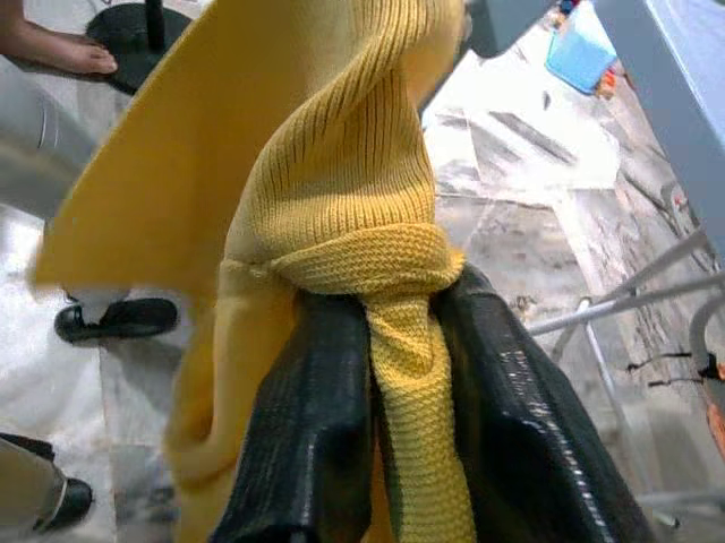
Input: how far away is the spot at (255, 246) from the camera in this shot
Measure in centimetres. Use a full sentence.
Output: In camera coordinates, the spot at (255, 246) has a depth of 8.5 centimetres.
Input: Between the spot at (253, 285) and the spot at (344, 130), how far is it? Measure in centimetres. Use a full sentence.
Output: The real-world distance between the spot at (344, 130) and the spot at (253, 285) is approximately 3.3 centimetres.
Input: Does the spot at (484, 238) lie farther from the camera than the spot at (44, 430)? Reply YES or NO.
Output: YES
